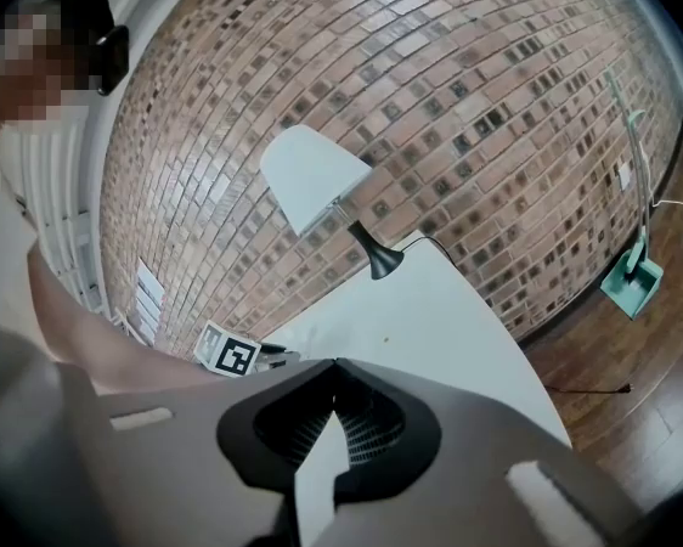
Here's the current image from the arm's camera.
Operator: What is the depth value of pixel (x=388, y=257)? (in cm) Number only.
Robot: 41.1
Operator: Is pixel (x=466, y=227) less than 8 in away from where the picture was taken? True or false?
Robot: False
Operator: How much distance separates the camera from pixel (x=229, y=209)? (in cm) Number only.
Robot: 56.4
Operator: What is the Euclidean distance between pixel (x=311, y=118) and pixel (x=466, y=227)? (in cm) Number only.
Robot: 53.4
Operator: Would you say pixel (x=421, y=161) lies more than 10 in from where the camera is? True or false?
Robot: True
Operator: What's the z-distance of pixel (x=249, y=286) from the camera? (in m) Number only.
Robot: 0.695
